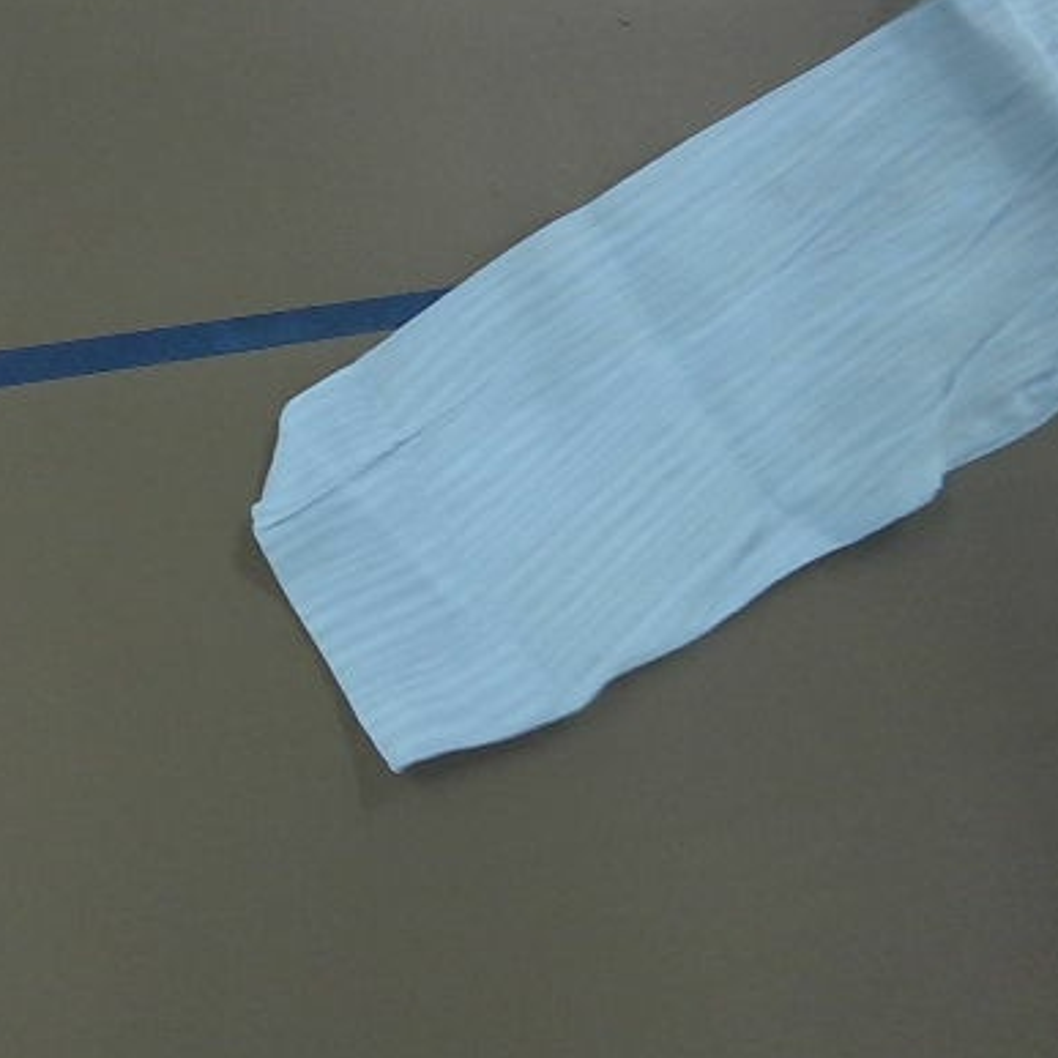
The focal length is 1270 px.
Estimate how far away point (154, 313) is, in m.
0.354
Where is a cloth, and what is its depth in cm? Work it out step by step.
Pixel: (739, 359)
Edge pixels: (726, 121), (946, 467)
Span in pixels = sqrt((946 - 726)^2 + (467 - 121)^2) = 410 px
True span ≈ 12.5 cm
Depth = focal length * true span / span in pixels = 1270 * 12.5 / 410 = 38.7 cm
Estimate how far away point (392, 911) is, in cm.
34.2
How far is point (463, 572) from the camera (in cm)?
35.6
